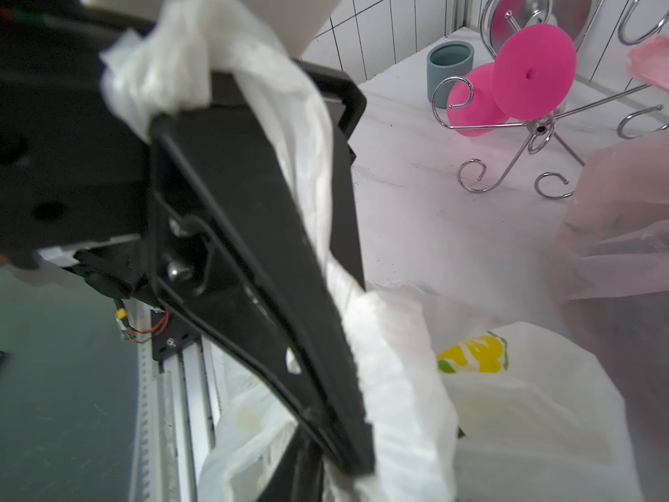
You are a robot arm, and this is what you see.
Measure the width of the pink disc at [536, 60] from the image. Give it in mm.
My estimate is 75 mm.

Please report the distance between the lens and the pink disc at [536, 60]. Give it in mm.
268 mm, roughly.

